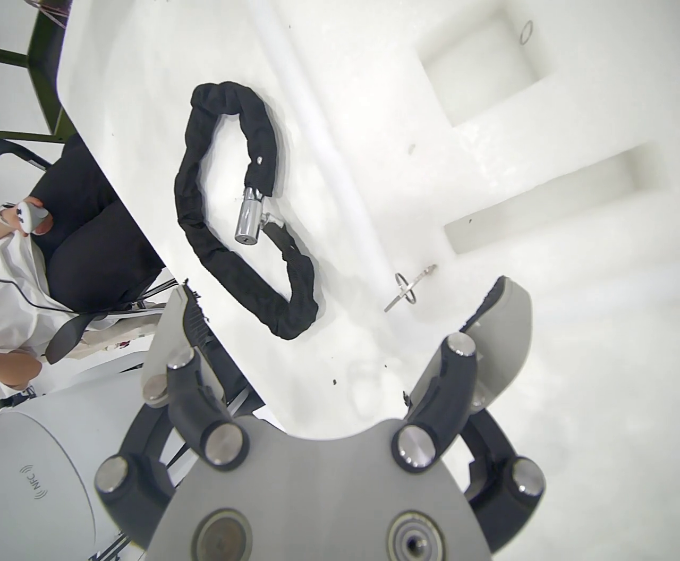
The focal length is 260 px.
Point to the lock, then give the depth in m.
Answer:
(248,220), 0.205 m

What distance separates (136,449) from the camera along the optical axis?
0.230ft

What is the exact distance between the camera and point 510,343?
7.7 cm

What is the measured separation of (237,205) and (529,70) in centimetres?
24.7

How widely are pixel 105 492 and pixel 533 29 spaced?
238 mm

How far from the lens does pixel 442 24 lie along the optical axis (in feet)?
0.397

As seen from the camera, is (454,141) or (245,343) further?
(245,343)

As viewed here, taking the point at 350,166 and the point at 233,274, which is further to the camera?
the point at 233,274

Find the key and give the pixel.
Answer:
[408,287]

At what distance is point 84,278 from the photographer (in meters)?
0.561

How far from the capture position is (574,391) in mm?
163

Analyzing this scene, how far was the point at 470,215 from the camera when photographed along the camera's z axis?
13.9 centimetres

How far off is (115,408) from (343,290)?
0.372 m

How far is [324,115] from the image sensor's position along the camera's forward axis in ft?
0.532

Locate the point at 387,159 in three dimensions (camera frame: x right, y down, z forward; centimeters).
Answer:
(3.4, -6.8, 15.1)

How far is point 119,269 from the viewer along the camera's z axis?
1.812 feet

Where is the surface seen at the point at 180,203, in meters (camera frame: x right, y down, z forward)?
(-0.158, -0.073, 0.264)

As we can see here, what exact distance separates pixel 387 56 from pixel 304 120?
7.0 centimetres

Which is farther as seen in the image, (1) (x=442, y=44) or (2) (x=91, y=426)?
(2) (x=91, y=426)
